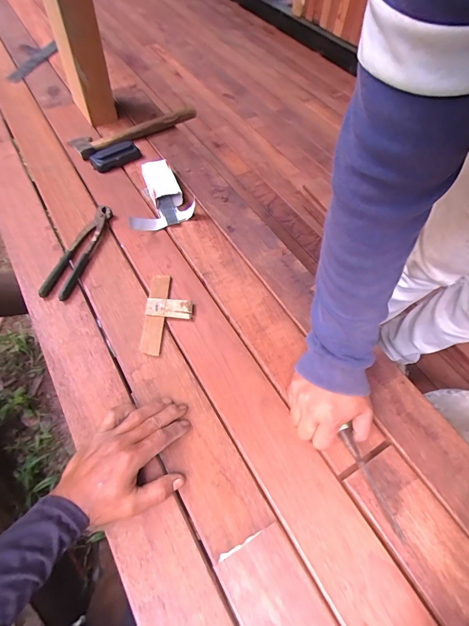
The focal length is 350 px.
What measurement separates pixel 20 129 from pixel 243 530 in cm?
90.4

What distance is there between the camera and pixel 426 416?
49.4 cm

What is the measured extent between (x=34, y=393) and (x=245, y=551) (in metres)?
1.469

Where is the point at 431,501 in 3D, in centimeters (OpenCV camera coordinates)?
(24.7, 23.7, 43.3)

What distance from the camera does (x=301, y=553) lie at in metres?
0.401

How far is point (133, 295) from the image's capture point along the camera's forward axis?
0.572 meters

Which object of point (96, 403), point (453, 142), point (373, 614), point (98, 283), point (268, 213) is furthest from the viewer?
point (268, 213)

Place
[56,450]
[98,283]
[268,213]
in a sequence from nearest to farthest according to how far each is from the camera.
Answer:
[98,283]
[268,213]
[56,450]

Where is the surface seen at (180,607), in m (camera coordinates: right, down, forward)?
(-0.057, 0.314, 0.368)

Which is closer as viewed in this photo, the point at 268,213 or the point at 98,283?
the point at 98,283

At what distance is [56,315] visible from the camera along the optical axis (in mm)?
549

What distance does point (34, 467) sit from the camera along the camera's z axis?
53.63 inches

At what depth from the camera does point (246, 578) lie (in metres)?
0.384

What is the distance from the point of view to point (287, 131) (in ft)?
5.221

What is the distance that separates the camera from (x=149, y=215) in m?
0.694

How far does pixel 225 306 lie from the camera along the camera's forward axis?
1.900 feet

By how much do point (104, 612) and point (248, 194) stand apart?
4.814 feet

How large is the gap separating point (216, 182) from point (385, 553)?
0.694 m

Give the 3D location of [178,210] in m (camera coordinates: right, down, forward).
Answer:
(-0.111, -0.204, 0.685)

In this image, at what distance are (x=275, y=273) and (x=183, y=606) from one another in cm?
47.7

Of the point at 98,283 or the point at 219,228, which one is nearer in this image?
the point at 98,283

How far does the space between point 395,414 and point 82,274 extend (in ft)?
1.772

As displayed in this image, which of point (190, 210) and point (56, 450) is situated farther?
point (56, 450)
